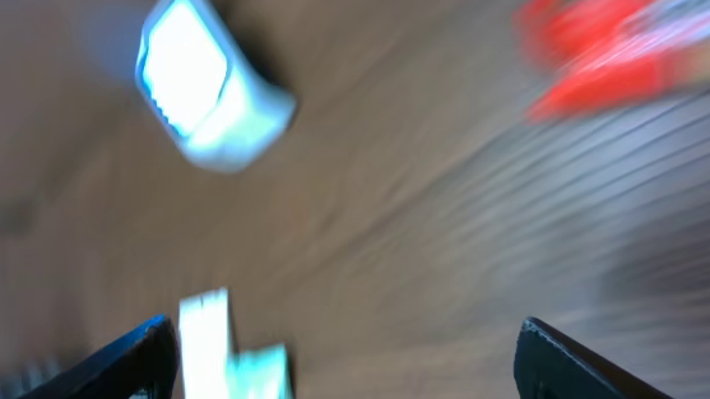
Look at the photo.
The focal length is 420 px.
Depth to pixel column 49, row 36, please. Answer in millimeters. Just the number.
408
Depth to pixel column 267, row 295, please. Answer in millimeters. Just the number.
401
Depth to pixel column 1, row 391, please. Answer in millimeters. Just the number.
530
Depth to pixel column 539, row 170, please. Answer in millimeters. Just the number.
263
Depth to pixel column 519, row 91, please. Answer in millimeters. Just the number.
269
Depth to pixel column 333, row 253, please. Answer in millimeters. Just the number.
355
